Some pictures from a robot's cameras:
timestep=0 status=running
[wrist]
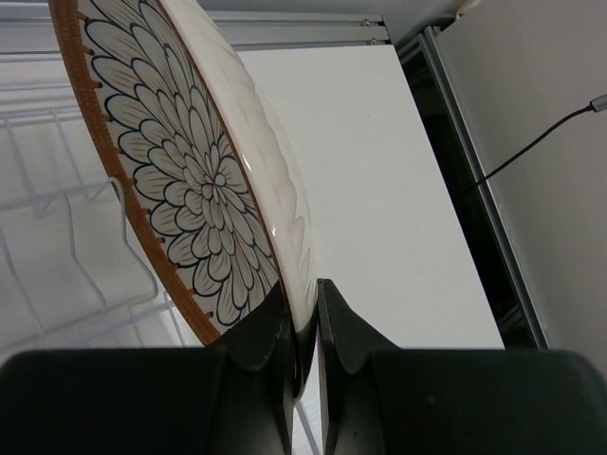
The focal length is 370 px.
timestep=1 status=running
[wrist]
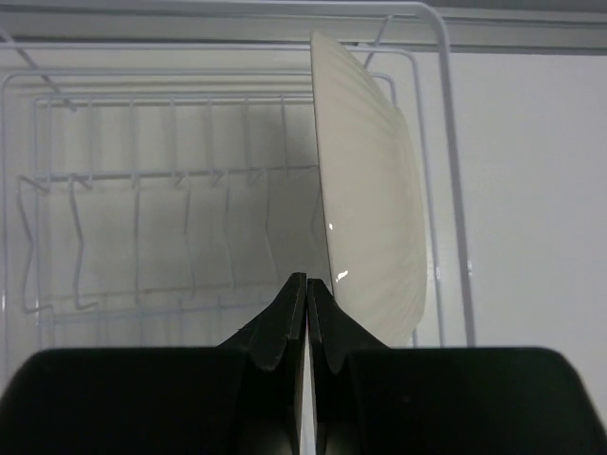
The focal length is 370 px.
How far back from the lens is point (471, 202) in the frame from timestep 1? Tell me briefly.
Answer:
Depth: 35.7 centimetres.
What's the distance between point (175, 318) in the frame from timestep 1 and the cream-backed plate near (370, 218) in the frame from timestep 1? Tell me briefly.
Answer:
Roughly 22.4 centimetres.
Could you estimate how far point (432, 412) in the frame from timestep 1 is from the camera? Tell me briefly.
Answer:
3.0 centimetres or so.
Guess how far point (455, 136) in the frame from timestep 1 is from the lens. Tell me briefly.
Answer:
35.9 centimetres.
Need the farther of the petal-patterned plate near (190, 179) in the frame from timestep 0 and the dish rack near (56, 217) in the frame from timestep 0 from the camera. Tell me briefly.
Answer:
The dish rack is further.
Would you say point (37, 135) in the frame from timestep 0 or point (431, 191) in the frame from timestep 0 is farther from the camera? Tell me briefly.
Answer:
My answer is point (431, 191) in the frame from timestep 0.
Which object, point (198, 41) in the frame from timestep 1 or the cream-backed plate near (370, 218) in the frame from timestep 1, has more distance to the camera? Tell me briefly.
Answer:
Point (198, 41) in the frame from timestep 1, it's more distant.
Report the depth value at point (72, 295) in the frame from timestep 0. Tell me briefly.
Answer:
It's roughly 28.1 centimetres from the lens.
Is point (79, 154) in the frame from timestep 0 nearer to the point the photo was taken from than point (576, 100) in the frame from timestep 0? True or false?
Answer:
True
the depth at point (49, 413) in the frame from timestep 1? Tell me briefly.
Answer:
The depth is 3.0 centimetres.
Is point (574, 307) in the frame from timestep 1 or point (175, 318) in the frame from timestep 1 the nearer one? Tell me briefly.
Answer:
Going with point (175, 318) in the frame from timestep 1.
